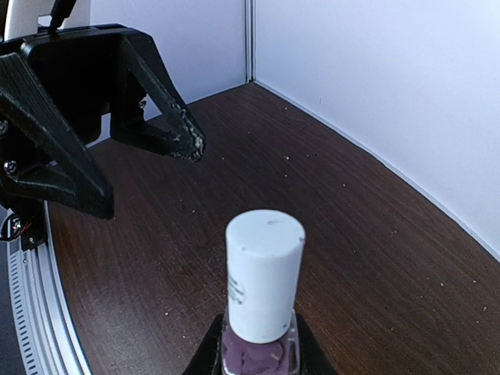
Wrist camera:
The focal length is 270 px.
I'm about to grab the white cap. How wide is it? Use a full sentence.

A gripper closing on the white cap needs an opening of about 1.5 centimeters.

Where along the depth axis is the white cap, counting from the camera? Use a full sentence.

In camera coordinates, the white cap has a depth of 5.0 centimeters.

